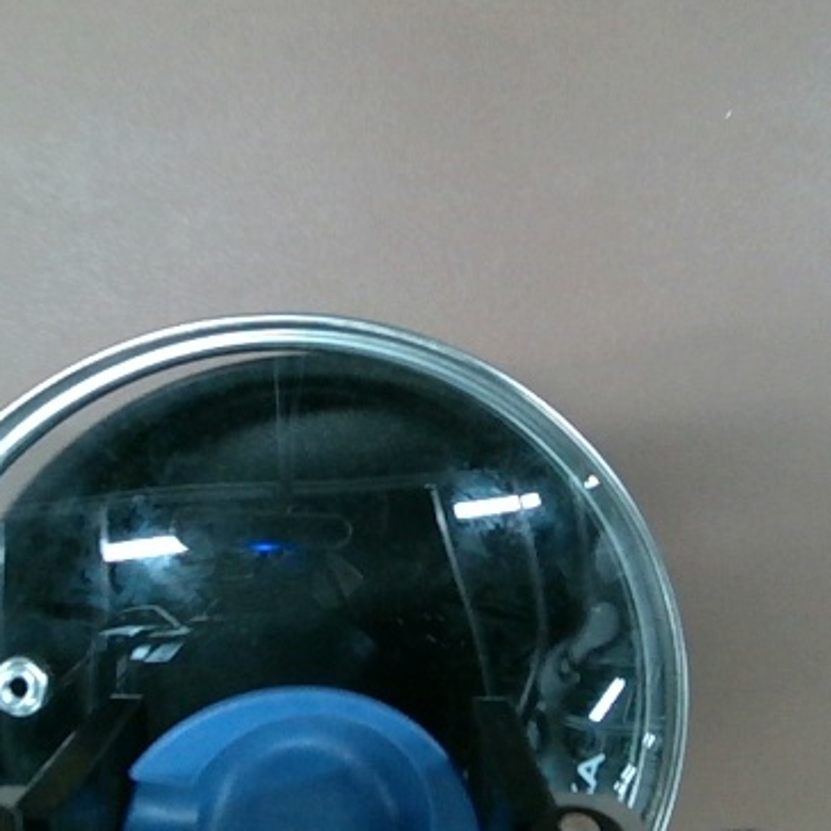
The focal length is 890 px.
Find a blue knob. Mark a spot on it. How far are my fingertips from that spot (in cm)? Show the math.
Where the fingertips would meet: at (305, 736), depth: about 16.4 cm
Blue knob: at (297, 816), depth: about 12.6 cm
Ahead = object depth - fingertip depth = 12.6 - 16.4 = -3.8 cm
Right of the fingertips: about 0.1 cm
Down from the fingertips: about -0.3 cm
Straight-line distance = sqrt(ahead^2 + right^2 + down^2) = sqrt((-3.8)^2 + 0.1^2 + (-0.3)^2) = 3.8 cm
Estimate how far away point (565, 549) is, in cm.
18.5
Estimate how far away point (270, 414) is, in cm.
17.7
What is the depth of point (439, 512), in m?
0.179
